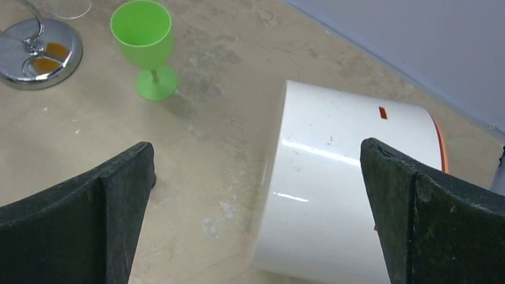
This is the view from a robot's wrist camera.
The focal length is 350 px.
Query: Sideways move to line up with the green goblet, please. Give it in mm.
Result: left by 175
Query: Sideways move to line up with the white cylinder located at (318,235), please. Give it in mm.
Result: right by 58
